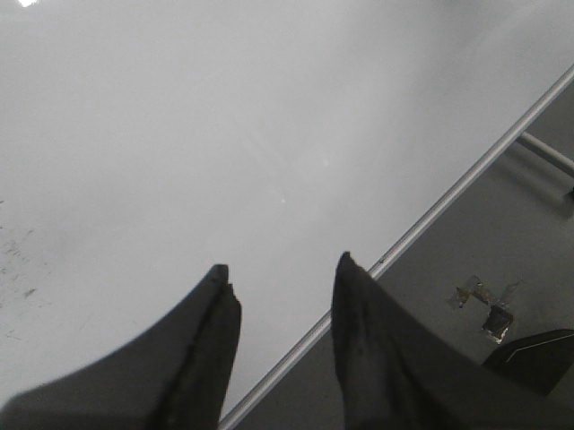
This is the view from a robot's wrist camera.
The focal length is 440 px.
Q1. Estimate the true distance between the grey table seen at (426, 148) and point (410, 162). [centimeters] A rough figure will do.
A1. About 2cm, straight-line.

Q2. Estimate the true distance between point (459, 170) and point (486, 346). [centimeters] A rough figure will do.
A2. About 74cm, straight-line.

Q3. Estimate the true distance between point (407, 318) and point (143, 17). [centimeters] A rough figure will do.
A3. About 25cm, straight-line.

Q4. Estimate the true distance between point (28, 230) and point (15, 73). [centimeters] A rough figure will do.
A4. About 10cm, straight-line.

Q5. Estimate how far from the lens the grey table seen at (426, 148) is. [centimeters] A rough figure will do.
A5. Somewhere near 43cm.

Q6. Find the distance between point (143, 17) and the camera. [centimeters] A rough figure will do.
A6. About 27cm from the camera.

